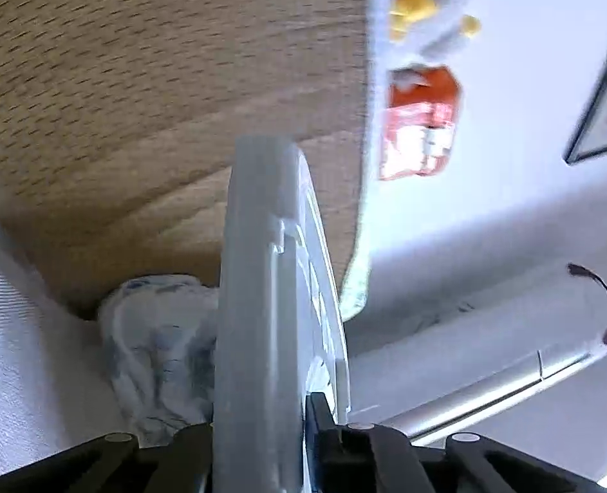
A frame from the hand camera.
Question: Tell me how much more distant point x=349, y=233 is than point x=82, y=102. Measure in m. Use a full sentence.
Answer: Point x=349, y=233 is farther from the camera than point x=82, y=102 by 0.400 m.

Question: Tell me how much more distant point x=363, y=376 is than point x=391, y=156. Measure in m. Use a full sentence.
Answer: Point x=363, y=376 is farther from the camera than point x=391, y=156 by 0.730 m.

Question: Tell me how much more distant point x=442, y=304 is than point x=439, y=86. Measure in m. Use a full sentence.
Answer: Point x=442, y=304 is farther from the camera than point x=439, y=86 by 1.047 m.

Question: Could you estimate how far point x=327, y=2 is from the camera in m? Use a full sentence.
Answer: Looking through the camera, point x=327, y=2 is about 0.407 m away.

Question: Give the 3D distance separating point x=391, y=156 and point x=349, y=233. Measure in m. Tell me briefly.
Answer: Straight-line distance, point x=391, y=156 to point x=349, y=233: 0.145 m.

